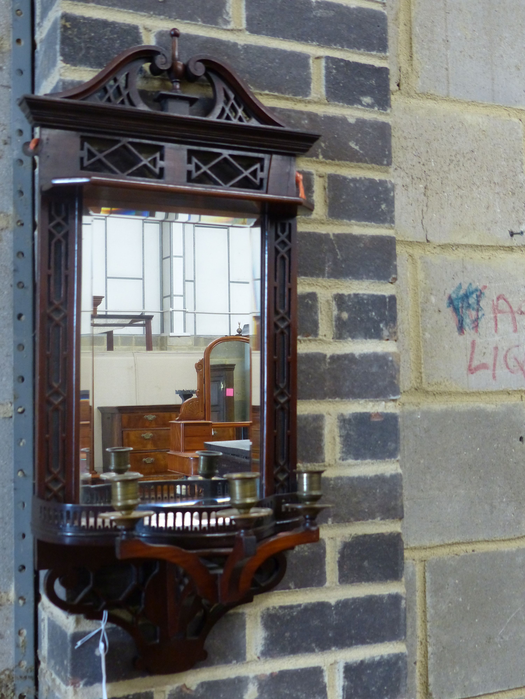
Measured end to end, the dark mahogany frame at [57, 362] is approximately 0.7 meters.
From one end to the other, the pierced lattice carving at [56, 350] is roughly 0.3 meters.
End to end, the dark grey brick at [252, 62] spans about 0.2 meters.
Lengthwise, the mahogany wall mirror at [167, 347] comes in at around 0.8 meters.
